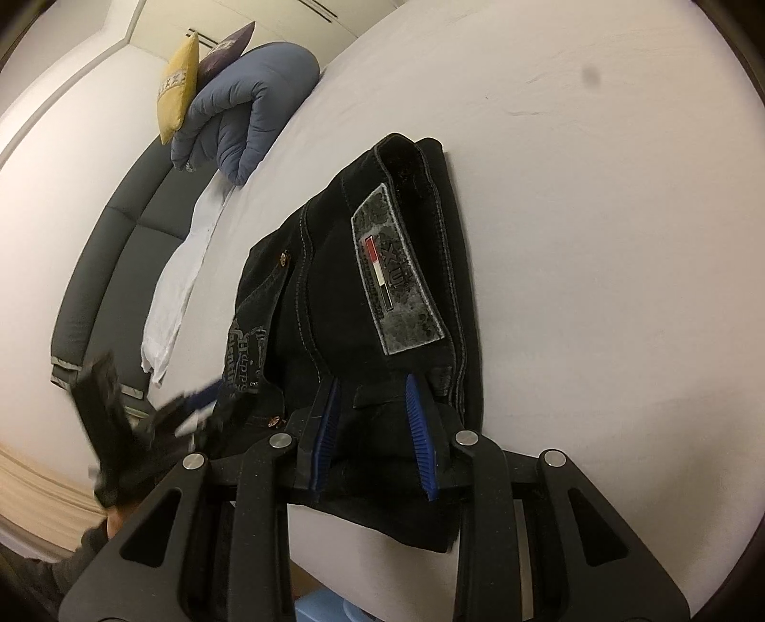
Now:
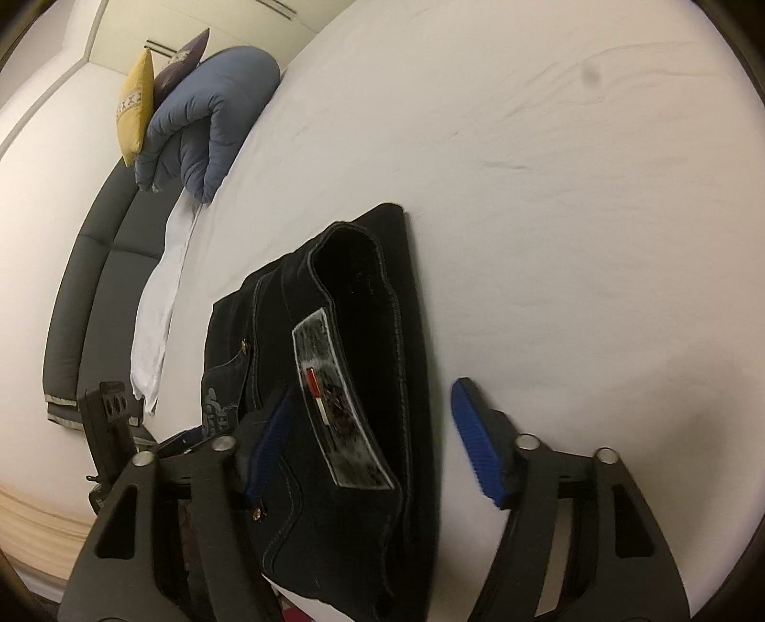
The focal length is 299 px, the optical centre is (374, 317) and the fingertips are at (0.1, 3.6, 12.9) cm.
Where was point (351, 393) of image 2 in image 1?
[408, 246]
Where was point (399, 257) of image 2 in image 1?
[440, 172]
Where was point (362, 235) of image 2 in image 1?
[412, 145]
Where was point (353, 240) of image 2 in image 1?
[404, 150]
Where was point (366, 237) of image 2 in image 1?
[414, 147]
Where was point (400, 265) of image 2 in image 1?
[441, 176]
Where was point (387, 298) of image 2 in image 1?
[430, 191]
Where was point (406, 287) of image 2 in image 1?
[445, 191]
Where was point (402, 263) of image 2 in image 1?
[443, 177]
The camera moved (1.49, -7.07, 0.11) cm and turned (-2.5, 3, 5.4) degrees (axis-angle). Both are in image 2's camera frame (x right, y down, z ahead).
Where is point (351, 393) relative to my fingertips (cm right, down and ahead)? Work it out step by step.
Match in image 1: (408, 246)
Lens distortion: small
Without the rotation = (408, 246) rotated by (2.5, -3, -5.4) degrees = (385, 230)
Parallax in y = 230 − 393 = -163 px
Pixels from centre = 230 − 317 = -87 px
Depth = (focal length × move down − pixels from centre × move ahead) / parallax = (299 × (-7.07) − (-87) × 0.11) / (-163) = (-2113.93 − (-9.57)) / (-163) = -2104.36 / (-163) = 12.9 cm
Right of the camera = (x − centre x) × depth / focal length = (351 − 374) × 12.9 / 299 = -1.0 cm
Down from the camera = (y − centre y) × depth / focal length = (393 − 317) × 12.9 / 299 = 3.3 cm
Offset = (right, down, depth) − fingertips = (-1.0, 3.3, 12.9) − (0.1, 3.6, 12.9) = (-1.1, -0.3, 0.0) cm
If I closed now, would that point be between the fingertips? yes
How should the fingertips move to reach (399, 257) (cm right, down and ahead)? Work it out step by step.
Match in image 1: (440, 172)
Lens distortion: too large to triangulate
Depth by eye ≈ 16.8 cm
Right of the camera = (x − centre x) × depth / focal length = (399 − 374) × 16.8 / 299 = 1.4 cm
Down from the camera = (y − centre y) × depth / focal length = (257 − 317) × 16.8 / 299 = -3.4 cm
Offset = (right, down, depth) − fingertips = (1.4, -3.4, 16.8) − (0.1, 3.6, 12.9) = (1.3, -7.0, 3.9) cm
If I closed now, would that point be between the fingertips? no
